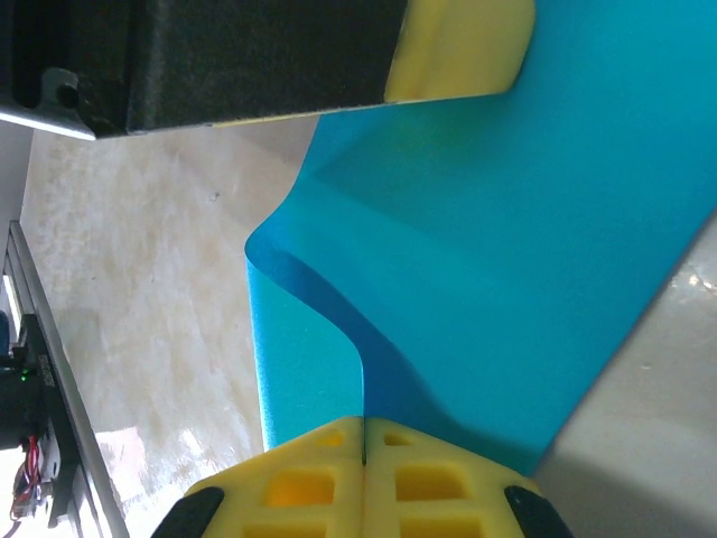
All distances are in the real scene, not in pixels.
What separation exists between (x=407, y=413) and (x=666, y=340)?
0.053 meters

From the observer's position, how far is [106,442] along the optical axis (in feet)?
0.825

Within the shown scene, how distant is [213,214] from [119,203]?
0.120 m

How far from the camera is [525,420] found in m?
0.082

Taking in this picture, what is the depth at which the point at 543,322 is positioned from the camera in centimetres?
8.1

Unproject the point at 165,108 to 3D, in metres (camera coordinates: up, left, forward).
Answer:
(0.022, 0.026, 0.059)

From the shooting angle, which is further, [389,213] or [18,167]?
[18,167]

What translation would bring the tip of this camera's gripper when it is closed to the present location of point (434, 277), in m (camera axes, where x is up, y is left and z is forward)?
(0.035, -0.016, 0.004)

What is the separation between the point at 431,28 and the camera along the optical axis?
60 mm

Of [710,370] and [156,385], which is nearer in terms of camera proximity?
[710,370]

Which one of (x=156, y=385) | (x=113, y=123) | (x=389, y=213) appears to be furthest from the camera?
(x=156, y=385)

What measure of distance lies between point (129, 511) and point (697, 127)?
270 mm

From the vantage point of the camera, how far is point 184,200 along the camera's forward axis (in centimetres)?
19.6

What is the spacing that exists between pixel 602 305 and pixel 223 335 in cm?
13.0

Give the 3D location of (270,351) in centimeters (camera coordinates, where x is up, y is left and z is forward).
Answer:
(-2.3, 2.6, 12.9)

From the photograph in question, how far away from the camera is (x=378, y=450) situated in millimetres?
75

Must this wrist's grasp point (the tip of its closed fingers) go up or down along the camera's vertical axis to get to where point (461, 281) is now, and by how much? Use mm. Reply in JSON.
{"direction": "up", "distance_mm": 34}

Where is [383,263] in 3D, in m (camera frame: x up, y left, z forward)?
(0.002, -0.006, 0.107)

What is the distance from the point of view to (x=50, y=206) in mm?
396

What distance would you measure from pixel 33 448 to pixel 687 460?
0.410 meters

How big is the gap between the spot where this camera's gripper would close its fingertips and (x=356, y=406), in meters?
0.014

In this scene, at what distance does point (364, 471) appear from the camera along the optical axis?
68 mm

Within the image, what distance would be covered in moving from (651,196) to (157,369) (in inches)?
8.05

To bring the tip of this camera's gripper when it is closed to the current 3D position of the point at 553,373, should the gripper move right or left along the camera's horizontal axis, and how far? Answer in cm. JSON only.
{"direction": "right", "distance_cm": 3.5}

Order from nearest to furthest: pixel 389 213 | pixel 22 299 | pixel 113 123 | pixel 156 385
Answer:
1. pixel 113 123
2. pixel 389 213
3. pixel 156 385
4. pixel 22 299

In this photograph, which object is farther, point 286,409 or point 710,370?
point 286,409

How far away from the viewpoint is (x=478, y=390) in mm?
88
